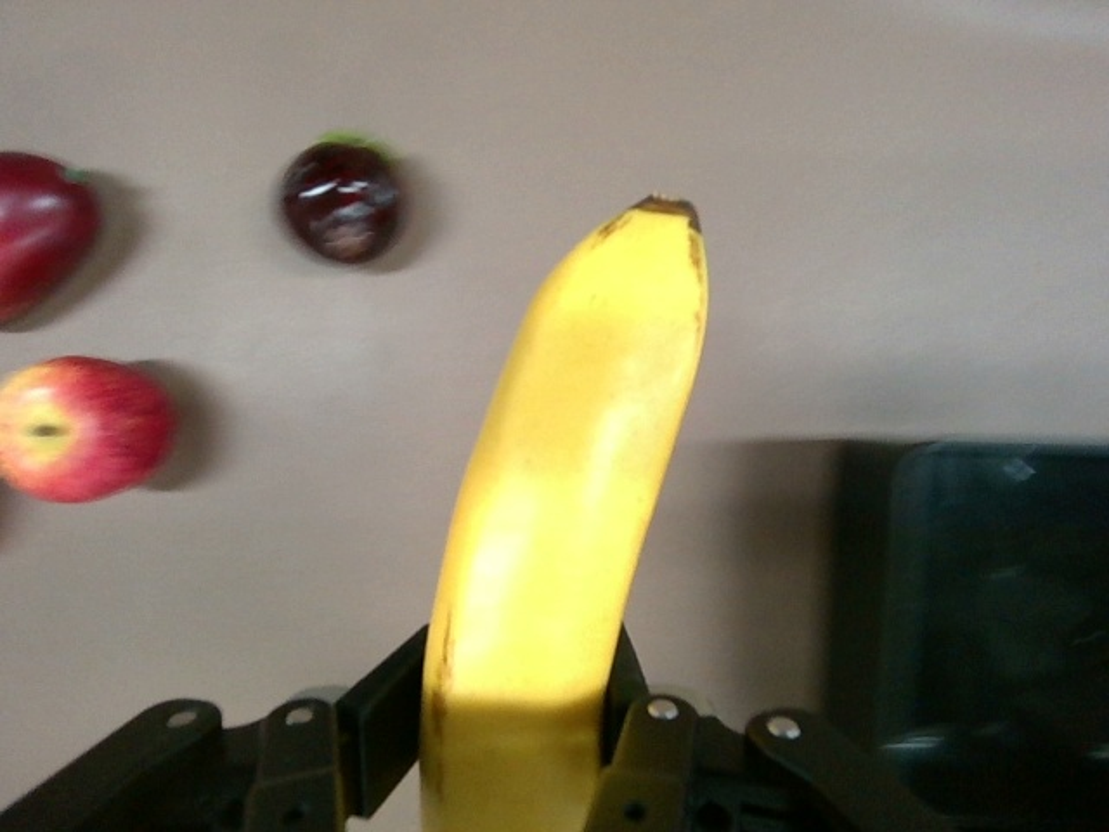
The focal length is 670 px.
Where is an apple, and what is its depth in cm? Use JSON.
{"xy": [87, 423], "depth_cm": 31.2}
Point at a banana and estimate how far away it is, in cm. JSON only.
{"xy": [583, 420], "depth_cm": 12.3}
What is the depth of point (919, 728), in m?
0.381
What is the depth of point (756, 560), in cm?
37.7
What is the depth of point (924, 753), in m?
0.382
